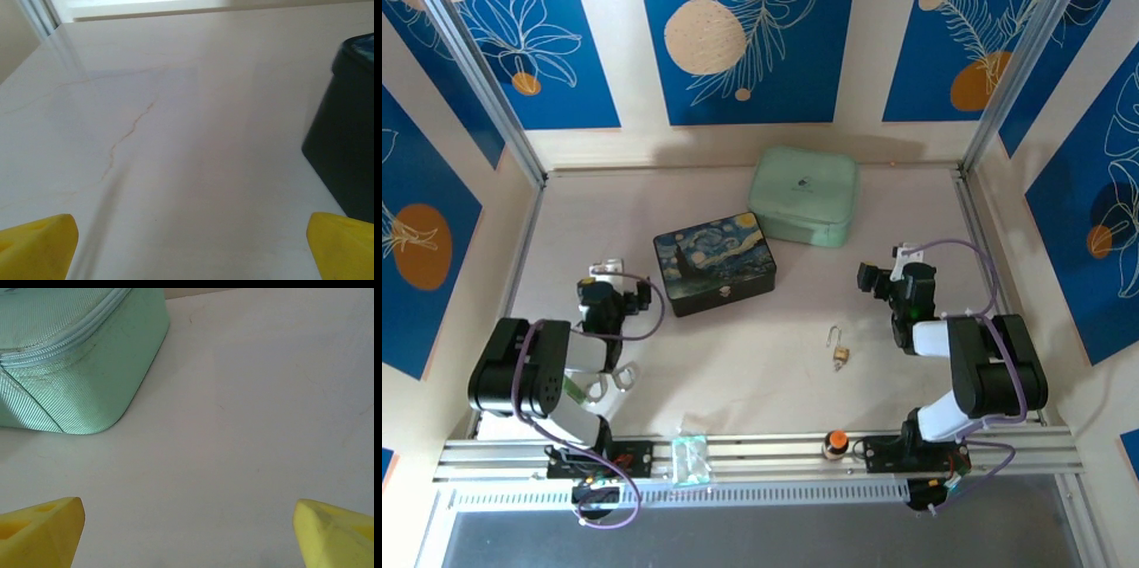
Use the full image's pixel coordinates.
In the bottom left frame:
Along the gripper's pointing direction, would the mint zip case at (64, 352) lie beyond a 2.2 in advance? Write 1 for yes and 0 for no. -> 1
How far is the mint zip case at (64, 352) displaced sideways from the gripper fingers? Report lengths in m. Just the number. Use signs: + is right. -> -0.083
